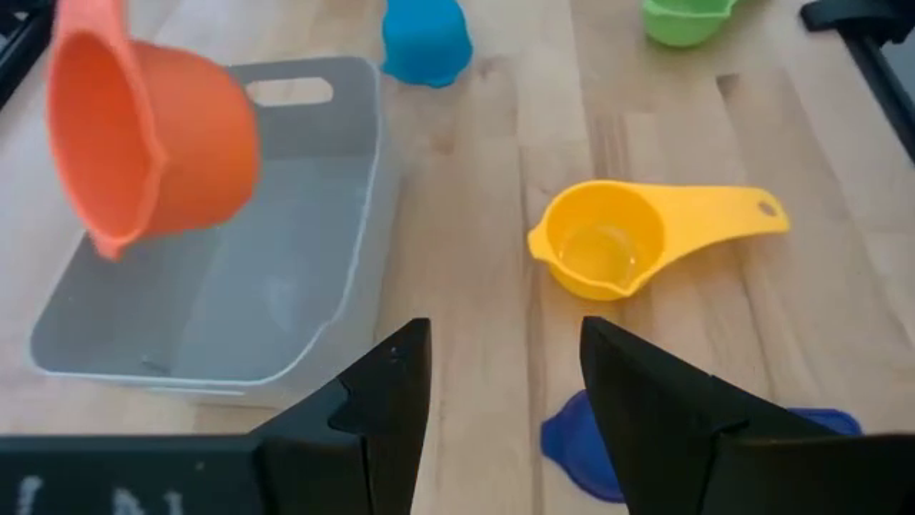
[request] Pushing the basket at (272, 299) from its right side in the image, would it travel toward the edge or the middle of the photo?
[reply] The edge
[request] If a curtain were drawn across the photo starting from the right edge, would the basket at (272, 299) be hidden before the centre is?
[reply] No
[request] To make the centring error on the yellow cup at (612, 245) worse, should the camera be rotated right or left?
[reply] Left
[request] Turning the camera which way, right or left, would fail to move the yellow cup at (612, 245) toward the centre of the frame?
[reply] Left
